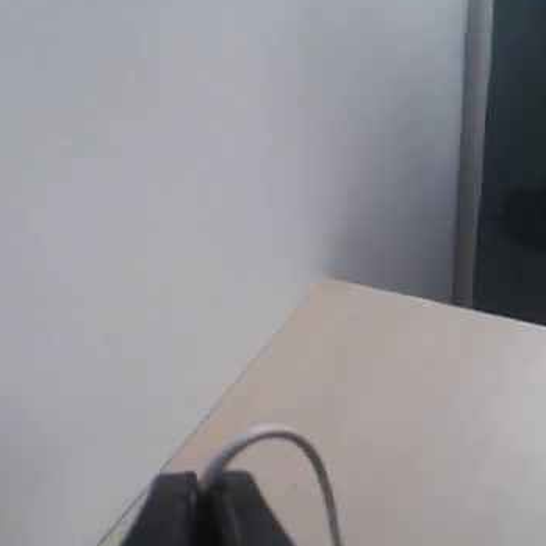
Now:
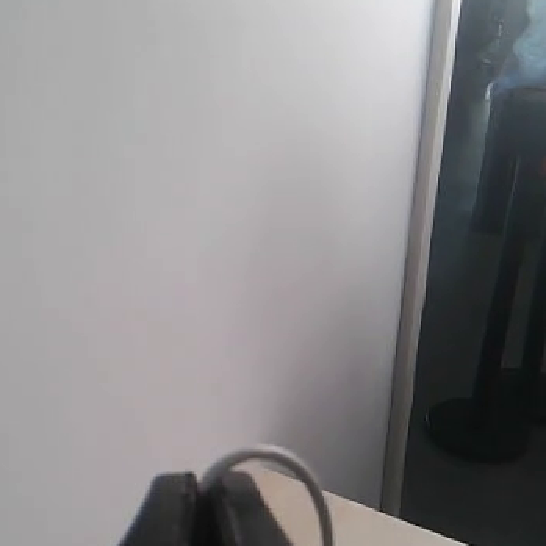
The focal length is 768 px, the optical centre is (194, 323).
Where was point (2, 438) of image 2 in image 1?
[64, 272]
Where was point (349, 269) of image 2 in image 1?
[402, 58]
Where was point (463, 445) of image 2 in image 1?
[538, 234]
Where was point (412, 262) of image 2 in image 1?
[472, 40]
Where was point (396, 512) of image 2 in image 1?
[468, 301]
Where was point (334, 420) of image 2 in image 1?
[396, 222]
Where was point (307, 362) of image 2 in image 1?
[363, 164]
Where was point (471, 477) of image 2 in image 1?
out of view
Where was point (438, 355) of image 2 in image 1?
[509, 144]
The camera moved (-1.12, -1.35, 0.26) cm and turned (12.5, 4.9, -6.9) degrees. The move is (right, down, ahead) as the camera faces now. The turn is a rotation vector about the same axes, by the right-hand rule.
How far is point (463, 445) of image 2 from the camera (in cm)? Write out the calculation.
Same point in image 1: (538, 234)
Lens distortion: small
Corrected for the turn = (538, 234) rotated by (-12.5, -4.9, 6.9) degrees = (461, 439)
Disparity in y = 439 - 445 = -6 px, too small to triangulate
Depth ≈ 267.3 cm
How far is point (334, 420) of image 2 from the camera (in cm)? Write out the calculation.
Same point in image 1: (396, 222)
Lens distortion: small
Corrected for the turn = (396, 222) rotated by (-12.5, -4.9, 6.9) degrees = (327, 411)
Disparity in y = 411 - 420 = -9 px, too small to triangulate
Depth ≈ 134.3 cm
